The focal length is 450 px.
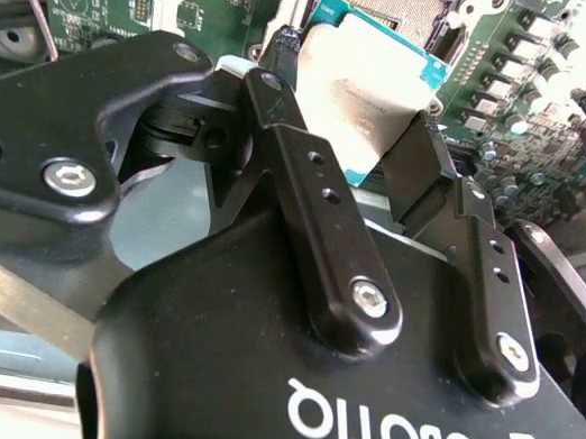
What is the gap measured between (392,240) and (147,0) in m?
0.18

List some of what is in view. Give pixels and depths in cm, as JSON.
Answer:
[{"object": "cpu", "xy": [371, 64], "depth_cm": 13.2}]

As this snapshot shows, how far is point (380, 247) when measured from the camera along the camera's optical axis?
78mm

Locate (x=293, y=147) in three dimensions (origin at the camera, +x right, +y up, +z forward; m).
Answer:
(0.000, 0.013, 0.081)

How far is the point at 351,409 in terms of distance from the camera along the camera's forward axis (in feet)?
0.18

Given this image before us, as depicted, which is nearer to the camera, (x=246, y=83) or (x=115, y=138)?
(x=115, y=138)

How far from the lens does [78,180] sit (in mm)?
61

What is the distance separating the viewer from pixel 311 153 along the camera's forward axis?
8.2 centimetres

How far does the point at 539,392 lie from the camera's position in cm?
6.9

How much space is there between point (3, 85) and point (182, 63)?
0.03 m

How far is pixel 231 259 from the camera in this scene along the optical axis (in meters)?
0.06

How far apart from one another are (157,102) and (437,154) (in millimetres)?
75

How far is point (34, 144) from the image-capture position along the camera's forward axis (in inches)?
2.45

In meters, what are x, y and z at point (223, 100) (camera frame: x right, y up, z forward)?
(-0.015, 0.027, 0.101)

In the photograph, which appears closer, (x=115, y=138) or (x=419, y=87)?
(x=115, y=138)

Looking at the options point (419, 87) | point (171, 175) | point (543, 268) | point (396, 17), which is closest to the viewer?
point (543, 268)

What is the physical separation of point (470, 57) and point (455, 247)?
0.506 feet

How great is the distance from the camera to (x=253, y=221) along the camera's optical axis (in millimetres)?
72
